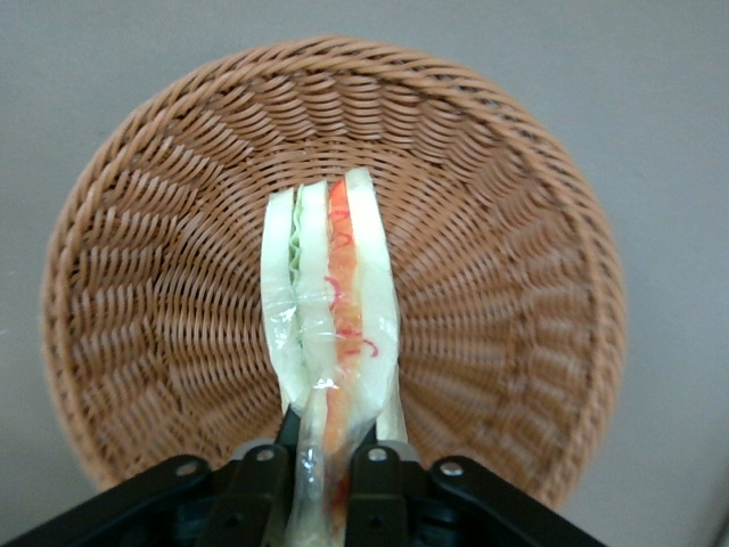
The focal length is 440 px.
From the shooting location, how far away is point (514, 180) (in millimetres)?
224

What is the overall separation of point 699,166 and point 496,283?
0.144 m

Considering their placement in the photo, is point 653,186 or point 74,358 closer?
point 74,358

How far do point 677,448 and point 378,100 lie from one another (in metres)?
0.291

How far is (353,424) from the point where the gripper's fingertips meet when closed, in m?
0.035

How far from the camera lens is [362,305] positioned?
14.7 centimetres

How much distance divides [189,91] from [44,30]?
12.6 cm

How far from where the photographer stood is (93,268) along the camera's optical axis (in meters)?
0.225

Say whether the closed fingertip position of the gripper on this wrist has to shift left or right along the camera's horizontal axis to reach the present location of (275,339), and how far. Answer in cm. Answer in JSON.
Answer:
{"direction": "left", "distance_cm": 1.9}

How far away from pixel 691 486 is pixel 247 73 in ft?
1.210

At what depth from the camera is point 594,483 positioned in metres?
0.293

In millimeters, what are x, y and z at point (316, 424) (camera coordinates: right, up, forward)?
(-15, -42, 129)

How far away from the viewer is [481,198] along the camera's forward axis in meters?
0.252

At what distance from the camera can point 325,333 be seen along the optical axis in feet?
0.473

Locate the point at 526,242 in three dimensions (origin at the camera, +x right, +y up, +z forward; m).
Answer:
(0.087, 0.021, 0.242)

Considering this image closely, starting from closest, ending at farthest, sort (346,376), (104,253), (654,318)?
(346,376) → (104,253) → (654,318)

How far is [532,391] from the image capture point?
25.2 centimetres

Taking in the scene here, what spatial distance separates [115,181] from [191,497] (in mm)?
168

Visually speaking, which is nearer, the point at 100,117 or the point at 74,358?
the point at 74,358

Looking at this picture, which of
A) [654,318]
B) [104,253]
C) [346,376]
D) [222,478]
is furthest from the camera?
[654,318]

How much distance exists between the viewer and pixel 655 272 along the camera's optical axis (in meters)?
0.274

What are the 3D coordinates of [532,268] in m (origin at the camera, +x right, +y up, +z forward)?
(0.092, 0.006, 0.246)

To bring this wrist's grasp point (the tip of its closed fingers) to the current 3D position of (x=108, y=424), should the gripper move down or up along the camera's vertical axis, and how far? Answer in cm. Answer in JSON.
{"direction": "down", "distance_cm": 2.6}

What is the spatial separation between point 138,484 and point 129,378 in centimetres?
16.8

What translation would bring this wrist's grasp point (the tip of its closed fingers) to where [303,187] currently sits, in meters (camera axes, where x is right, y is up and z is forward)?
(-0.012, 0.087, 0.004)

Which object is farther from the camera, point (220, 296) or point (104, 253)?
point (220, 296)

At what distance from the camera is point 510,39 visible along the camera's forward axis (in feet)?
0.835
